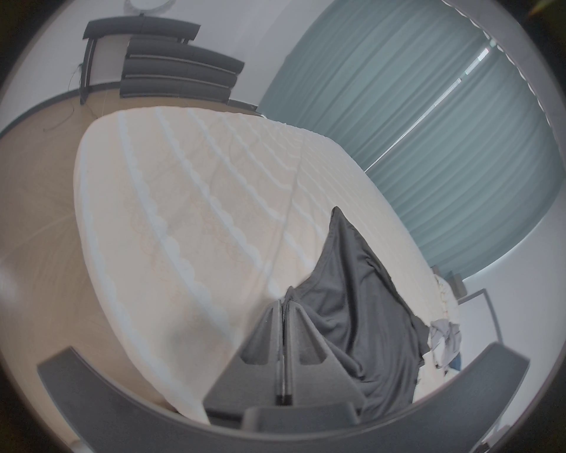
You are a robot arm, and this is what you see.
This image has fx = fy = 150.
which is nearer, the spot at (271, 210) or the spot at (414, 221) -> The spot at (271, 210)
which is nearer, the spot at (263, 123) or the spot at (330, 89) -> The spot at (263, 123)
which is nearer, the spot at (320, 88) or the spot at (230, 295) -> The spot at (230, 295)
depth from camera for the spot at (217, 147) -> 25.7cm
So how far is the spot at (271, 210) from the spot at (230, 295)? -> 14.4cm
How much distance lies between the spot at (263, 123) and the spot at (414, 221), point to point? -> 163.9cm
